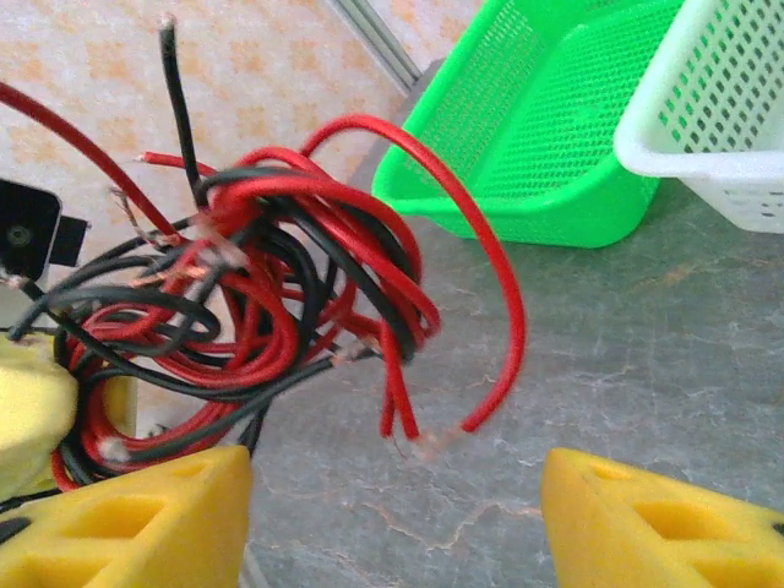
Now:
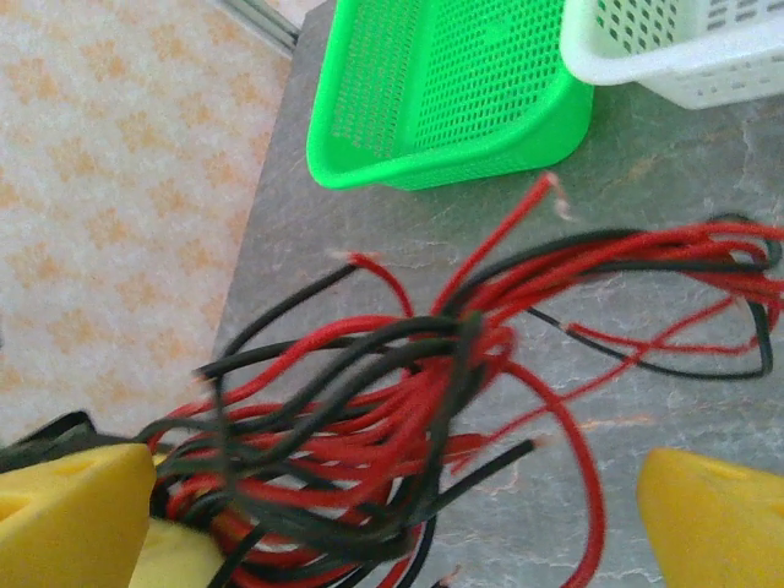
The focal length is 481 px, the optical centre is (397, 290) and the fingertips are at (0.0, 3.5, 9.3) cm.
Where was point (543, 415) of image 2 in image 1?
[503, 487]
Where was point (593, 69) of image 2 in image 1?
[638, 158]
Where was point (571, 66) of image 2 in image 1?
[618, 151]
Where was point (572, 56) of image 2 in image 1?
[622, 143]
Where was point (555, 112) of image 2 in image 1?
[596, 190]
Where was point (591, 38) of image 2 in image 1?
[647, 131]
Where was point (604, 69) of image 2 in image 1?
[649, 160]
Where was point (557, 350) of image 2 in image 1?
[538, 428]
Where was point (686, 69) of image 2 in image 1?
[724, 177]
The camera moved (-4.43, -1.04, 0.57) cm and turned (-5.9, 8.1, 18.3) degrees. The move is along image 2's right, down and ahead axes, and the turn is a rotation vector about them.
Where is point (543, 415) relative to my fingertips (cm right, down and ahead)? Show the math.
In image 1: (503, 487)
Lens distortion: small
Corrected for the turn = (503, 487) rotated by (5.9, -8.1, -18.3) degrees = (477, 398)
Disparity in x = 477 - 543 = -66 px
Pixels from centre = 477 - 397 = 80 px
Depth = (focal length × move right - pixels from centre × move ahead) / disparity = (481 × (-4.43) - 80 × 0.57) / (-66) = (-2130.83 - 45.6) / (-66) = -2176.43 / (-66) = 33.0 cm
Right of the camera = (x - centre x) × depth / focal length = (543 - 397) × 33.0 / 481 = 10.0 cm
Down from the camera = (y - centre y) × depth / focal length = (415 - 290) × 33.0 / 481 = 8.6 cm
Offset = (right, down, depth) - fingertips = (10.0, 8.6, 33.0) - (0.0, 3.5, 9.3) = (10.0, 5.1, 23.7) cm
Between the fingers? no
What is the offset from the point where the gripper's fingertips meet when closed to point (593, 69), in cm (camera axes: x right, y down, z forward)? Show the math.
In image 1: (638, 158)
Lens distortion: small
Corrected for the turn = (638, 158) rotated by (5.9, -8.1, -18.3) degrees = (507, 54)
Disparity in x = 507 - 593 = -86 px
Pixels from centre = 507 - 397 = 110 px
Depth = (focal length × move right - pixels from centre × move ahead) / disparity = (481 × (-4.43) - 110 × 0.57) / (-86) = (-2130.83 - 62.7) / (-86) = -2193.53 / (-86) = 25.5 cm
Right of the camera ≈ 10.5 cm
Down from the camera ≈ -11.9 cm
Offset = (right, down, depth) - fingertips = (10.5, -11.9, 25.5) - (0.0, 3.5, 9.3) = (10.5, -15.4, 16.2) cm
Between the fingers? no
